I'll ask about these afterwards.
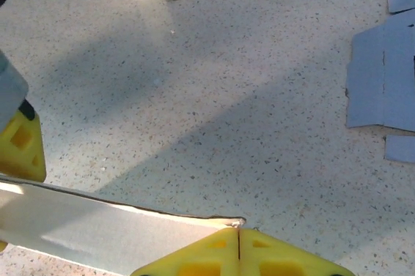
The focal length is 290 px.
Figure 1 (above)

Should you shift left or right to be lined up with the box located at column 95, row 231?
Left.
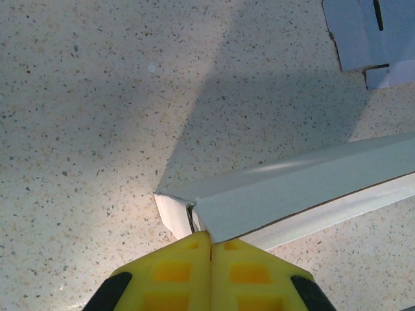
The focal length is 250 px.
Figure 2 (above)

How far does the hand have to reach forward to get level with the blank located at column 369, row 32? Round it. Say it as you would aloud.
Twenty-six centimetres.
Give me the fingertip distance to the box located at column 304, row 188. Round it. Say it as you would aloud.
Five centimetres.
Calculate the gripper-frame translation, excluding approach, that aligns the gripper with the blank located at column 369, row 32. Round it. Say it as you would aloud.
Right: eighteen centimetres, up: seven centimetres.
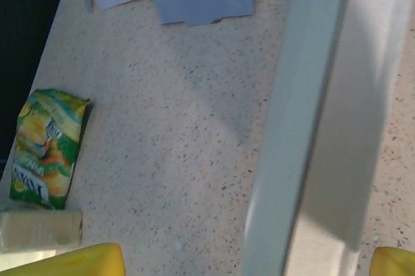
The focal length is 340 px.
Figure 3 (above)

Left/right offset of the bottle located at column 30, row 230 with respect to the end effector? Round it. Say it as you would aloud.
Left: twenty-three centimetres.
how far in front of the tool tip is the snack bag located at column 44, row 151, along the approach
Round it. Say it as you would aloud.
Thirty centimetres.
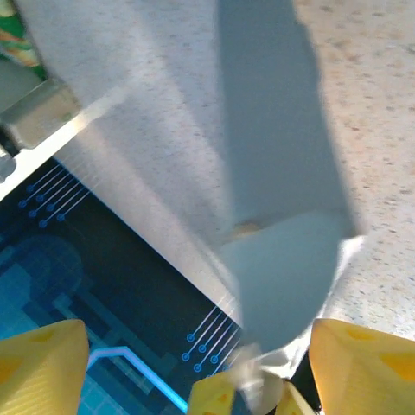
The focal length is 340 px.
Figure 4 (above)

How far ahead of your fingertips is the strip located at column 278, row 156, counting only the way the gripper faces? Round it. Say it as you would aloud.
Sixteen centimetres.
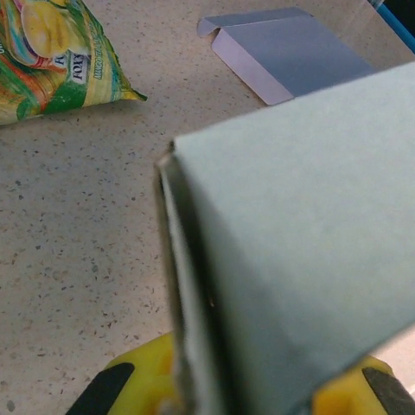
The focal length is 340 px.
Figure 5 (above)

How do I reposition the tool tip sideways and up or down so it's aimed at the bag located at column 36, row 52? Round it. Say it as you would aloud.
Left: seventeen centimetres, up: six centimetres.
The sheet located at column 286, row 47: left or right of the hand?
Right.
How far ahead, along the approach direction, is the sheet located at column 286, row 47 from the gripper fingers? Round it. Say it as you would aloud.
Forty-two centimetres.
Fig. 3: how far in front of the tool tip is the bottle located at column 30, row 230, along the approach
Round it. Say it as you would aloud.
Twenty centimetres.
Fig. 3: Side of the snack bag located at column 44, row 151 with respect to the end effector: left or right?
Left.
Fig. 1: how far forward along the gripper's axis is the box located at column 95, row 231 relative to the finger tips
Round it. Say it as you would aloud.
Two centimetres.
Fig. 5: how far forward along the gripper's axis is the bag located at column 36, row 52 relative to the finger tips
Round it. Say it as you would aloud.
Twenty-one centimetres.
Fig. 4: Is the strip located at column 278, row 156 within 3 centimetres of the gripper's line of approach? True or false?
False.
